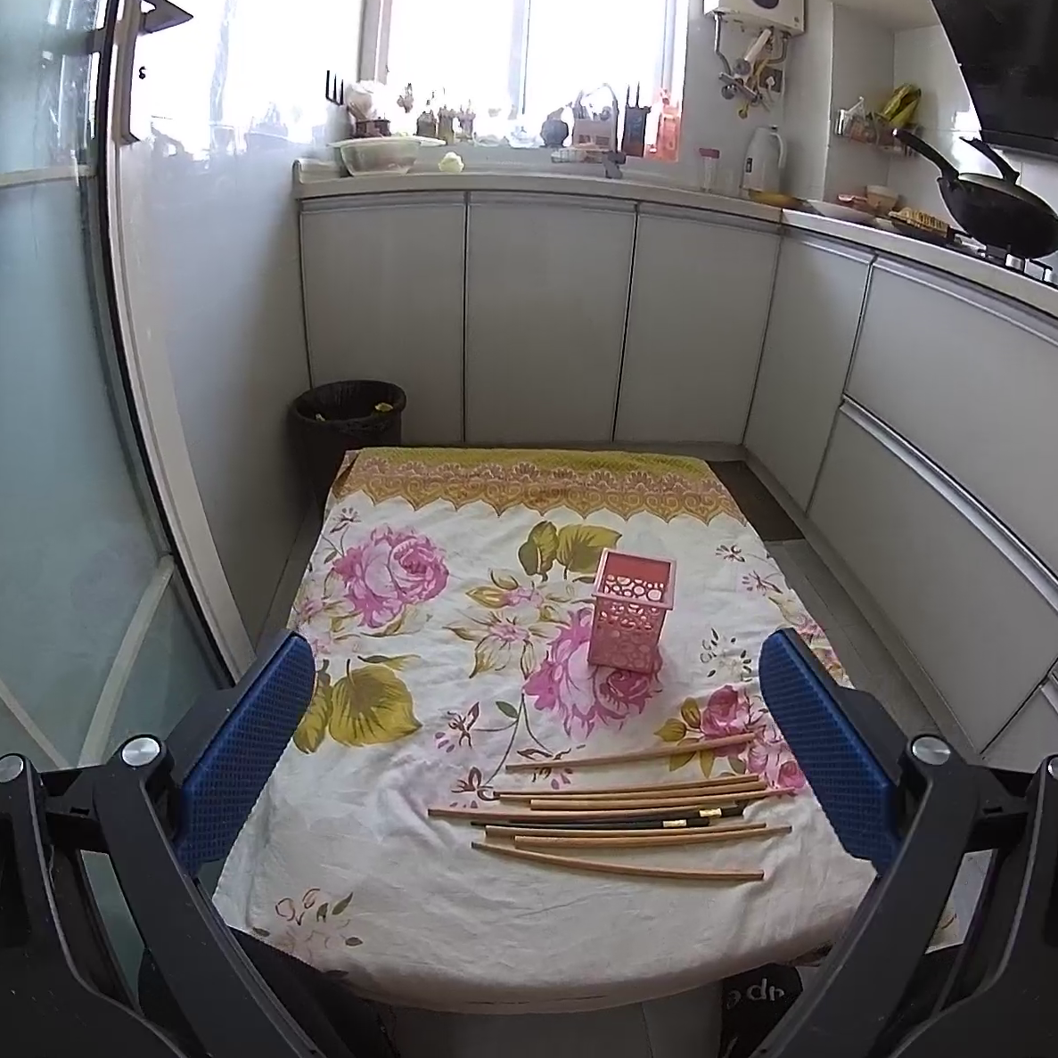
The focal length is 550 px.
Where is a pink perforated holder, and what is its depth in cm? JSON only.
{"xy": [621, 635], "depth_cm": 52.8}
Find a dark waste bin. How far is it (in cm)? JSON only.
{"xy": [359, 401], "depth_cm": 126.7}
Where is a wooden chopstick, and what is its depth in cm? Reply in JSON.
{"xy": [741, 740], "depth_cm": 46.6}
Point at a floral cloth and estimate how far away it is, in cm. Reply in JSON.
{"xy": [448, 619], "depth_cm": 60.0}
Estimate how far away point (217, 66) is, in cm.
53.3
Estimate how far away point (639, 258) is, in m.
1.249
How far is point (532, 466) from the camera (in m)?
0.880
